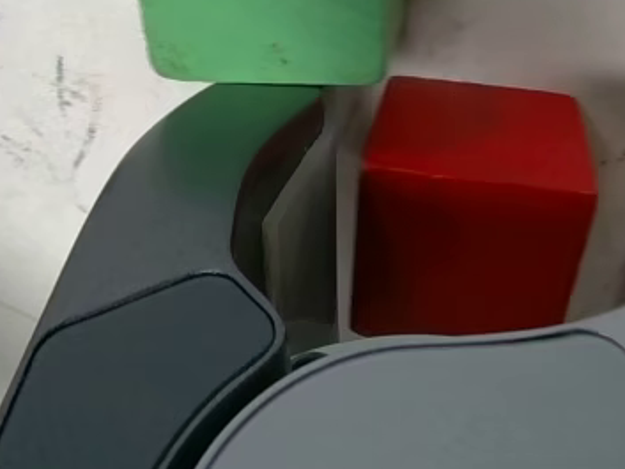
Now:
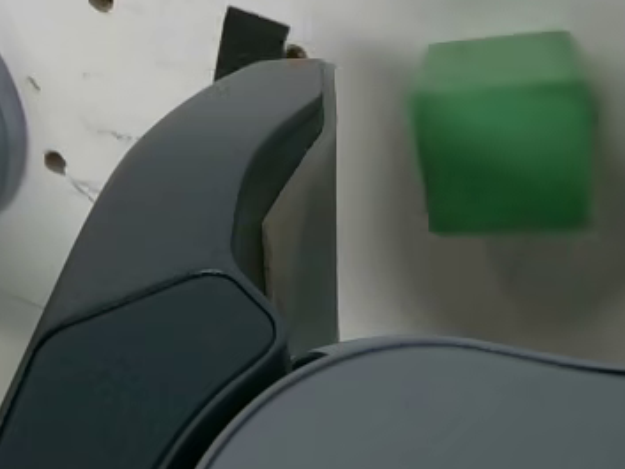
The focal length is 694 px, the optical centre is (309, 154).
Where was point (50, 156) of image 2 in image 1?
out of view
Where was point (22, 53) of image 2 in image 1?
out of view
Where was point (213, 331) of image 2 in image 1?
on the gripper
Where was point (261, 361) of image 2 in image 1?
on the gripper
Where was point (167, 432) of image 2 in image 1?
on the gripper
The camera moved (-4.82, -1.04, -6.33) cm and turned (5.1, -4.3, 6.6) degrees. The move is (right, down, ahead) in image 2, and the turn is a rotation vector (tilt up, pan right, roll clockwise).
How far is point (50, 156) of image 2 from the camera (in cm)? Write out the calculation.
Same point in image 1: out of view, so can't triangulate
Depth by eye ≈ 25.0 cm
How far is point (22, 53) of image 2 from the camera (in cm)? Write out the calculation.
Same point in image 1: out of view, so can't triangulate
Depth by eye ≈ 23.3 cm
